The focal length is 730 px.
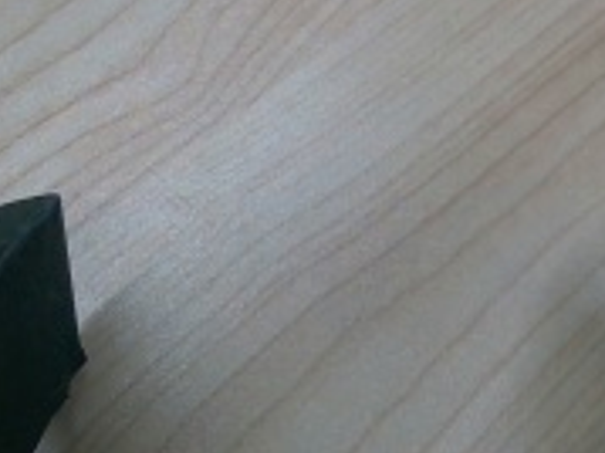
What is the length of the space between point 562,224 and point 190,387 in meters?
0.060

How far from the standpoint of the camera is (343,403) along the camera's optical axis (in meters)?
0.098

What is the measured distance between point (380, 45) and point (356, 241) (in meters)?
0.037

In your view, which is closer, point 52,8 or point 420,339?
point 420,339

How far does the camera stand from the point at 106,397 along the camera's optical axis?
0.098 m

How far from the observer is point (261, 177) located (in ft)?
0.372

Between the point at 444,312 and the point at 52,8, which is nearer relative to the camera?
the point at 444,312

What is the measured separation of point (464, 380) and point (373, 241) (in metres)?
0.024

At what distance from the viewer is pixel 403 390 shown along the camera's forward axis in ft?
0.323

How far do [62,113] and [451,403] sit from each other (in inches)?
2.95

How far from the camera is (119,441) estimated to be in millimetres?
95

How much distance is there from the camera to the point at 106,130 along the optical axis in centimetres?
11.7

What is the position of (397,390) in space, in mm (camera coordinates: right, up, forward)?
(13, -22, 98)

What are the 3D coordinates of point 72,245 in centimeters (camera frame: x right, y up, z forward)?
(-3.4, -0.3, 10.9)

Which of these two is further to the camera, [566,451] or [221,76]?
[221,76]

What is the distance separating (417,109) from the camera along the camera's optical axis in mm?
119

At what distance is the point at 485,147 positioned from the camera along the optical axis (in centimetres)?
11.6

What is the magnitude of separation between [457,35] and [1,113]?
7.6cm

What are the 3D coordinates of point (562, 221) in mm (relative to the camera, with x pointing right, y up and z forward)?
(39, 1, 110)

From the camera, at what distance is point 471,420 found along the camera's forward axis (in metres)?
0.097

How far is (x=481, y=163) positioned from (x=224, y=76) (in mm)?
44
